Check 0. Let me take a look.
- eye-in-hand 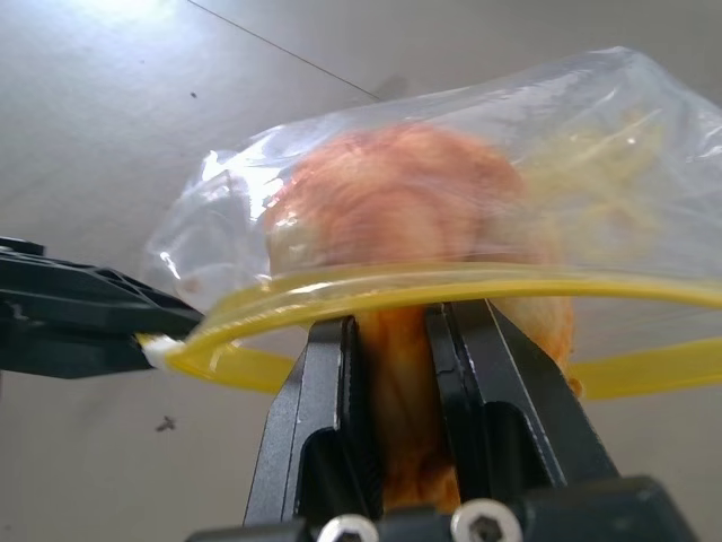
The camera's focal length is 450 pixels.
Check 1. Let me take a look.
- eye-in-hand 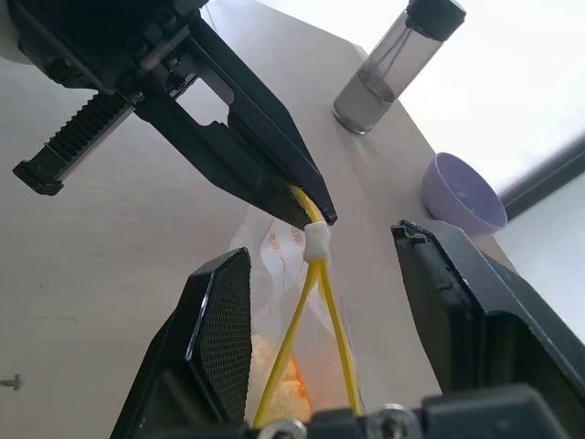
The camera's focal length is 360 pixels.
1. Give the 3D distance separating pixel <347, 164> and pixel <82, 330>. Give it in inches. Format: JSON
{"result_in": 14.5}
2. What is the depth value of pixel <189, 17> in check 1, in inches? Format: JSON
{"result_in": 4.2}
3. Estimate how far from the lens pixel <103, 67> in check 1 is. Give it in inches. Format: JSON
{"result_in": 4.0}
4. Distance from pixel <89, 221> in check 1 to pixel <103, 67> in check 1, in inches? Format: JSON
{"result_in": 6.0}
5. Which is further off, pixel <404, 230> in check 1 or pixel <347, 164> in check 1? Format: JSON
{"result": "pixel <347, 164> in check 1"}
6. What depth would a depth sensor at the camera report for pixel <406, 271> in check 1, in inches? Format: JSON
{"result_in": 3.4}
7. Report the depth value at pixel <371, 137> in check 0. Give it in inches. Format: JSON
{"result_in": 4.3}
